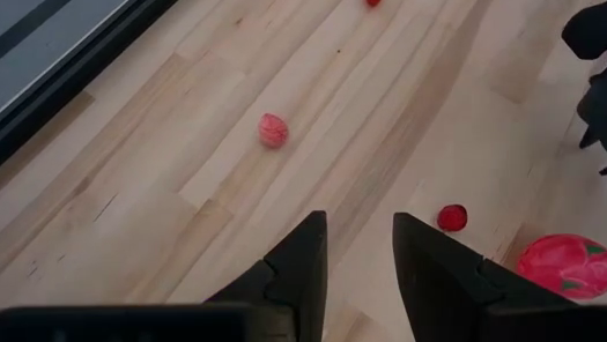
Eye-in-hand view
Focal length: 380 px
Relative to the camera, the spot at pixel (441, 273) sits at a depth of 0.071 metres.
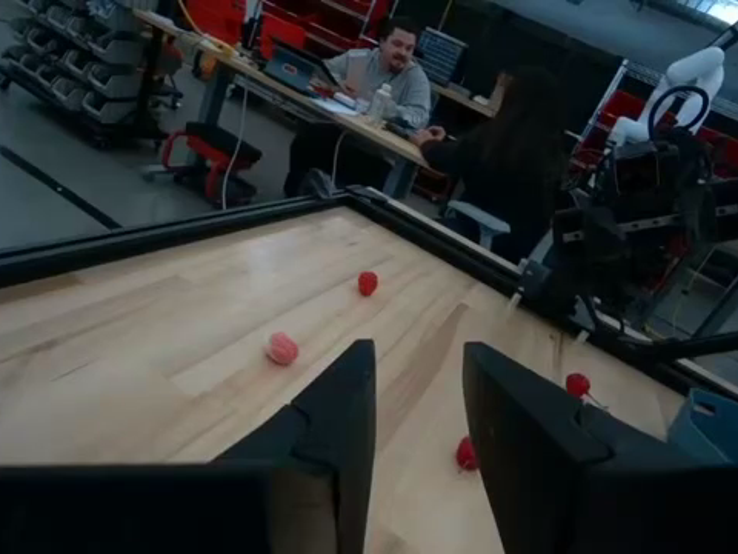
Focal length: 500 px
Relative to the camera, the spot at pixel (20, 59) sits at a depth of 2.858 metres.
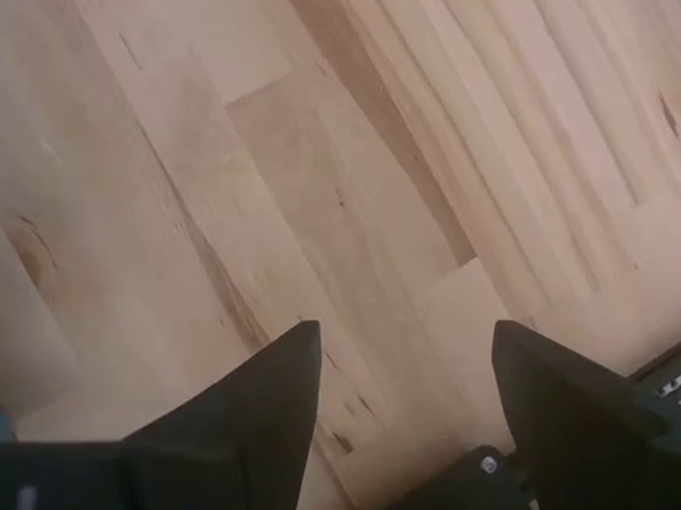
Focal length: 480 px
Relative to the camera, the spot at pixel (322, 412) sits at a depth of 0.281 metres.
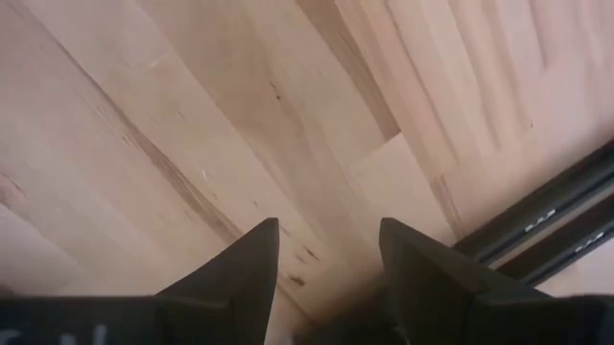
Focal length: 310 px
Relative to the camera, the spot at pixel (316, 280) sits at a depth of 0.246 metres.
